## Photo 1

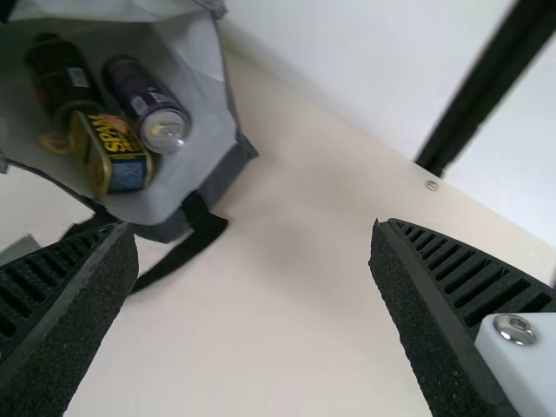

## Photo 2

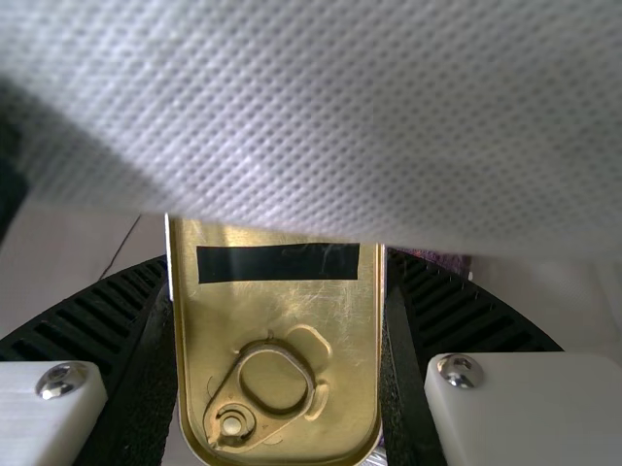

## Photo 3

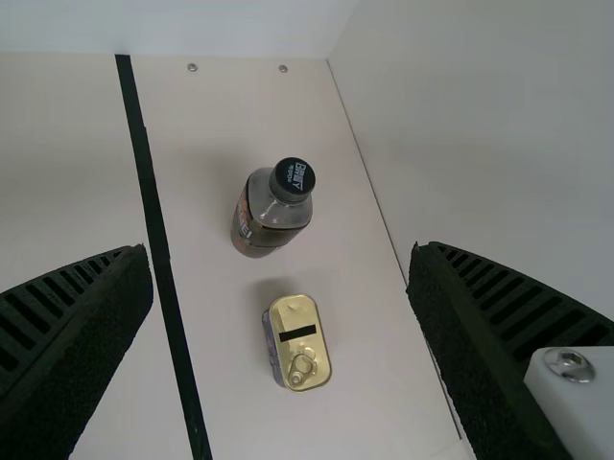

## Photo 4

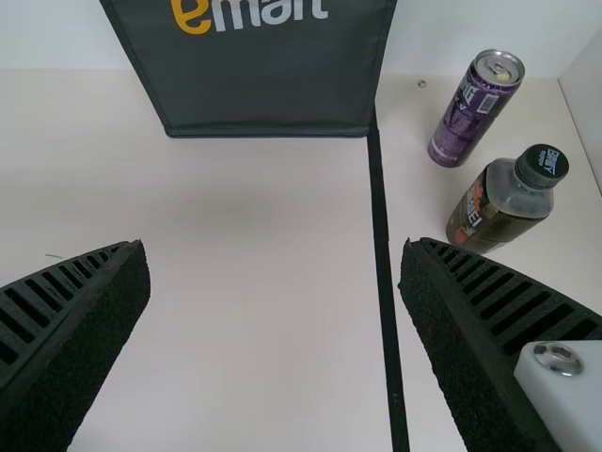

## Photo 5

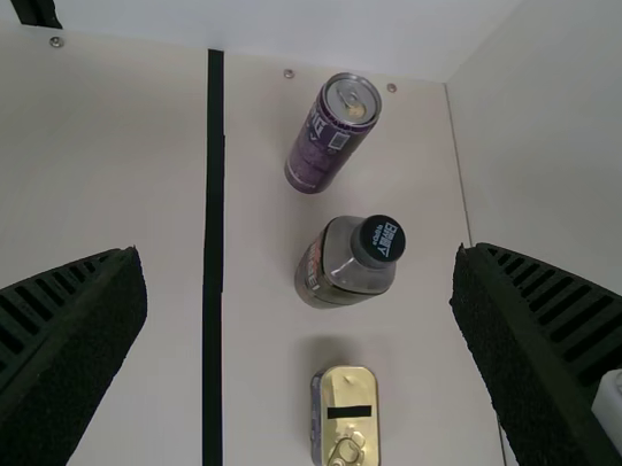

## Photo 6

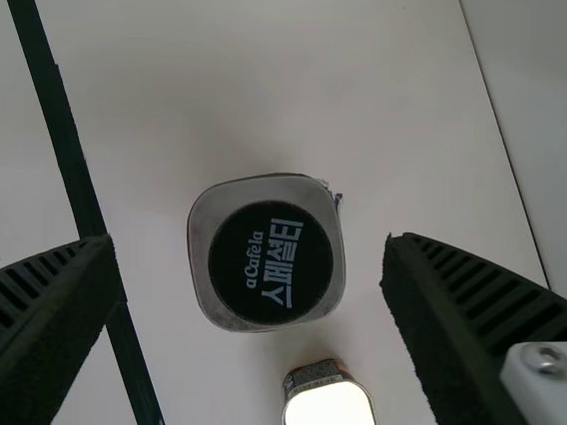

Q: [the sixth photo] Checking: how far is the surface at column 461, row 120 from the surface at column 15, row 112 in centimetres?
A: ~32.7 centimeters.
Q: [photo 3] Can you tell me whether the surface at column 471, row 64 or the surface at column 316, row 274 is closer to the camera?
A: The surface at column 471, row 64.
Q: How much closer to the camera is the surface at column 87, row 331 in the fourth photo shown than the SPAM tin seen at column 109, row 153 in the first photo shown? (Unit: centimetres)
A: 26.0 centimeters.
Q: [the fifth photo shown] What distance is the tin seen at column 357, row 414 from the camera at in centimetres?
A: ~41.4 centimeters.
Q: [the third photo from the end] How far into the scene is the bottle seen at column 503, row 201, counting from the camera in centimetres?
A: ~35.6 centimeters.
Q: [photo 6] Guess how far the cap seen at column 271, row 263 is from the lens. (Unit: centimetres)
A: ~12.0 centimeters.
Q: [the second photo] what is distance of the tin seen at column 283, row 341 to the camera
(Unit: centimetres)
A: ~9.8 centimeters.
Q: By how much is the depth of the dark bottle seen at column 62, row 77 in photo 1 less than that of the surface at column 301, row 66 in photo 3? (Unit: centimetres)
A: 22.4 centimeters.
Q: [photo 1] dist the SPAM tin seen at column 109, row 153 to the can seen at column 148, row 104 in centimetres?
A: ~6.8 centimeters.
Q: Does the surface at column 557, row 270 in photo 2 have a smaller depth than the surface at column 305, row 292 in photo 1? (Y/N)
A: Y.
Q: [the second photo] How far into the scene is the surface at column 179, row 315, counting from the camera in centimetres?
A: ~9.6 centimeters.
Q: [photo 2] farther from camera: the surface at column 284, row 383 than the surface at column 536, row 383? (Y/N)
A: Y.
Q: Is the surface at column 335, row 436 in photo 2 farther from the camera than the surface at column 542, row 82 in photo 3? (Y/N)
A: N.
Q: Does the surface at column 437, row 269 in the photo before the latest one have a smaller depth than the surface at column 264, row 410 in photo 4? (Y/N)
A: N.
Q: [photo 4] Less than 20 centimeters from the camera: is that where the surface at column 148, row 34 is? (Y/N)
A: N.
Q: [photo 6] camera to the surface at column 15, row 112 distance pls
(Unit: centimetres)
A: ~27.7 centimeters.
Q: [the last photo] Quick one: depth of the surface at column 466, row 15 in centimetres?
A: ~30.3 centimeters.
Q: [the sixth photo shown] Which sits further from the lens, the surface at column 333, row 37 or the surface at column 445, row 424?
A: The surface at column 333, row 37.
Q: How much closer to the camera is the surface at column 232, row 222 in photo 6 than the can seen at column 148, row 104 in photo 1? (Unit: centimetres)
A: 24.4 centimeters.
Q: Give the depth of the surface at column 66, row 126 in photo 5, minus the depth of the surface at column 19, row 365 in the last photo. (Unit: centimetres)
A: 40.5 centimeters.
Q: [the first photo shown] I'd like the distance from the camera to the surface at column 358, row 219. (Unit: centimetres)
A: ~39.2 centimeters.
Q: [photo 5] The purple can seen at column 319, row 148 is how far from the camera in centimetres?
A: ~42.3 centimeters.
